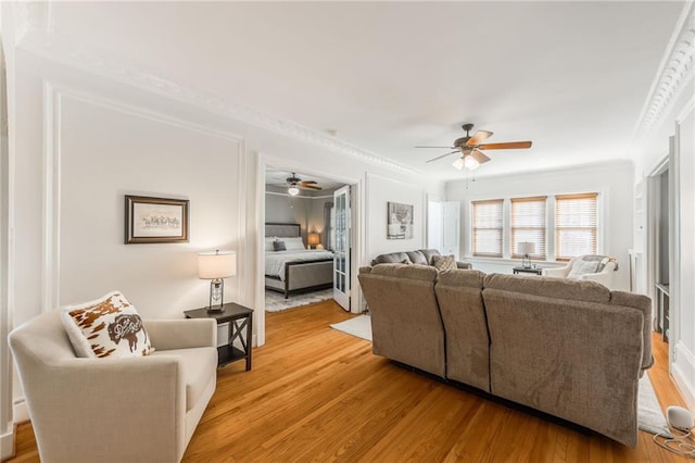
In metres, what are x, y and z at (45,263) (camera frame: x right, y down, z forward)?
(-2.14, 0.23, 2.13)

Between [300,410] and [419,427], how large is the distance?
88 centimetres

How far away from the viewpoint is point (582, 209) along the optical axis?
19.1 ft

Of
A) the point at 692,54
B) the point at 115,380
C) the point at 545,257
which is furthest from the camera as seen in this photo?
the point at 545,257

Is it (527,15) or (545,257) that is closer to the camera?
(527,15)

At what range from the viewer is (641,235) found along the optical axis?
4.37 metres

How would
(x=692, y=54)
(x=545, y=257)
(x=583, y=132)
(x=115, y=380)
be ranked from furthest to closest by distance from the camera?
(x=545, y=257)
(x=583, y=132)
(x=692, y=54)
(x=115, y=380)

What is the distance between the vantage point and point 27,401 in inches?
59.5

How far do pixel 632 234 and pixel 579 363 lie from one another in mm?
4892

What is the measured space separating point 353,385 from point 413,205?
14.2 ft

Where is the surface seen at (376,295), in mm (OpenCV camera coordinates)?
(280, 617, 2920)

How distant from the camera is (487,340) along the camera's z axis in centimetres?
235

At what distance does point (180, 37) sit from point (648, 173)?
16.8ft

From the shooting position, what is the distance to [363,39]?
6.64 ft

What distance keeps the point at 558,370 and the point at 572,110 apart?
2683 mm

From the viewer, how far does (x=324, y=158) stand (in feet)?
14.0

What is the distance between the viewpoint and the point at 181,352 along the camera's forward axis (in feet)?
7.15

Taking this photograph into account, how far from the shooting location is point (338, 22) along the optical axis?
1865mm

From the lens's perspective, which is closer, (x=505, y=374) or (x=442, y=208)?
(x=505, y=374)

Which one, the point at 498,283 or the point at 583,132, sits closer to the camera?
the point at 498,283

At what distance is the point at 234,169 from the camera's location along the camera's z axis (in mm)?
3236

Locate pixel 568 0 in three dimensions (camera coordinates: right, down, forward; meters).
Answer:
(1.23, -1.29, 1.68)

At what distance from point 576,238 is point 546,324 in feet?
16.3
